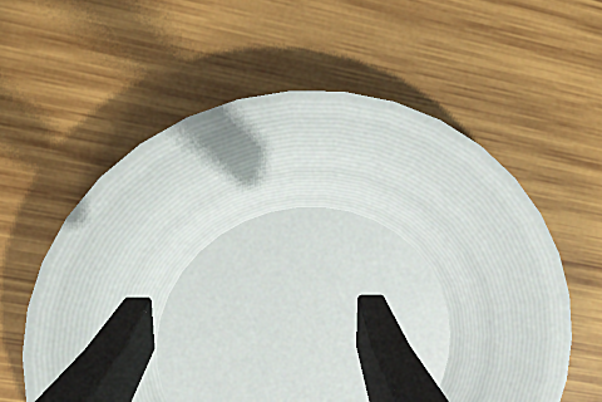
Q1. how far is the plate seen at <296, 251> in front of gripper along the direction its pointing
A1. 5.5 centimeters

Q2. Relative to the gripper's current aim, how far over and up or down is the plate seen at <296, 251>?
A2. right: 1.4 centimeters and up: 0.1 centimeters

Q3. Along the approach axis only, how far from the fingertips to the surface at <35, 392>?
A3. 3.2 centimeters

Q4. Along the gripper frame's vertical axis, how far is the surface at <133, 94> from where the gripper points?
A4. up: 6.5 centimeters

